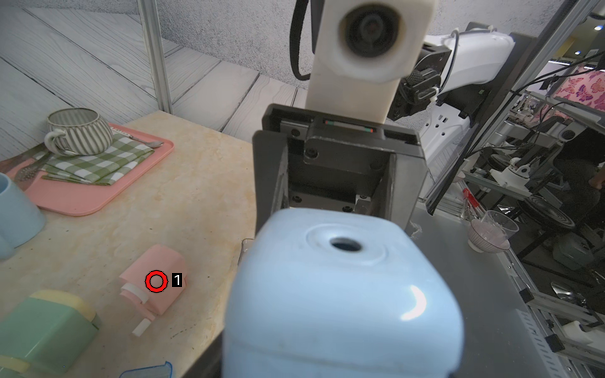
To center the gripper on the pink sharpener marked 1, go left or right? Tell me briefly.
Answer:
My answer: left.
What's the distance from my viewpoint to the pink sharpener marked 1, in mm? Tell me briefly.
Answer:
Around 287 mm.
